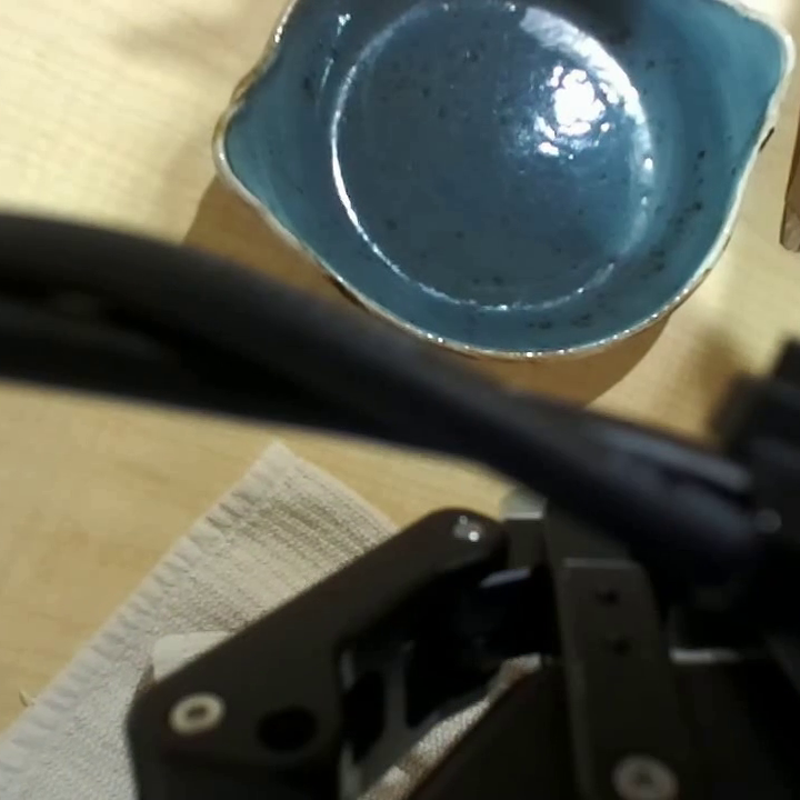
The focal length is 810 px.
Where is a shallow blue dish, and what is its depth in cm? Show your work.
Location: (492, 148)
Edges: (227, 178), (745, 178)
Size in the image = 745 - 227 = 518 px
Actual size ≈ 19.2 cm
Depth = focal length · actual size / size in the image = 810 · 19.2 / 518 = 30.0 cm
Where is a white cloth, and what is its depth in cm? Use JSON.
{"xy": [290, 526], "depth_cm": 29.3}
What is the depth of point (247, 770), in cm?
8.3
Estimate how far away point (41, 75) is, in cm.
31.9
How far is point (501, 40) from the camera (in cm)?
33.8
